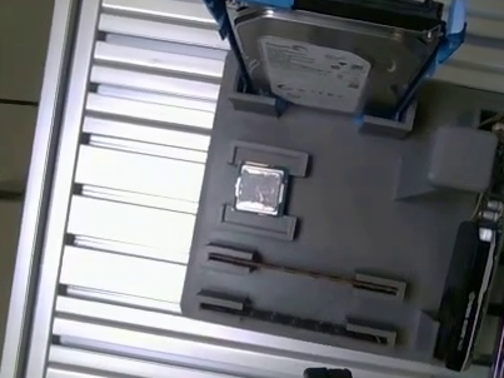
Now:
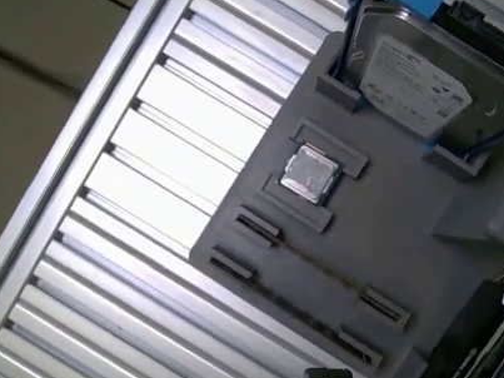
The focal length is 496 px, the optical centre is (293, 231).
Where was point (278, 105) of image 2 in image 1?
[207, 137]
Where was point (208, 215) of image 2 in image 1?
[184, 265]
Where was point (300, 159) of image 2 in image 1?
[246, 179]
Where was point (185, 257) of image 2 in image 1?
[178, 312]
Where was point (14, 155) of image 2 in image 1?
[5, 274]
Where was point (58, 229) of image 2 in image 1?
[52, 333]
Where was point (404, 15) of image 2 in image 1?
[270, 13]
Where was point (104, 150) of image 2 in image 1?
[65, 243]
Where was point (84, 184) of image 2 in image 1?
[59, 282]
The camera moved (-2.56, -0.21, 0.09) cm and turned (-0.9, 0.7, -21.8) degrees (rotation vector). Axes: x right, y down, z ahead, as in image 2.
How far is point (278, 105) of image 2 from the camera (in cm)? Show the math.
Match in image 1: (207, 137)
Lens distortion: small
With the camera's turn undone = (207, 137) rotated by (0.9, -0.7, 21.8) degrees = (243, 102)
Parallax in x = 243 − 278 = -35 px
Pixels from centre = 243 − 293 = -50 px
Depth = (focal length × move right − pixels from centre × move ahead) ÷ parallax = (496 × (-2.56) − (-50) × 0.09) ÷ (-35) = (-1269.76 − (-4.5)) ÷ (-35) = -1265.26 ÷ (-35) = 36.2 cm
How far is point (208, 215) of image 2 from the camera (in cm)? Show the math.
Match in image 1: (184, 265)
Lens distortion: small
With the camera's turn undone = (184, 265) rotated by (0.9, -0.7, 21.8) degrees = (174, 213)
Parallax in x = 174 − 208 = -34 px
Pixels from centre = 174 − 293 = -119 px
Depth = (focal length × move right − pixels from centre × move ahead) ÷ parallax = (496 × (-2.56) − (-119) × 0.09) ÷ (-34) = (-1269.76 − (-10.71)) ÷ (-34) = -1259.05 ÷ (-34) = 37.0 cm
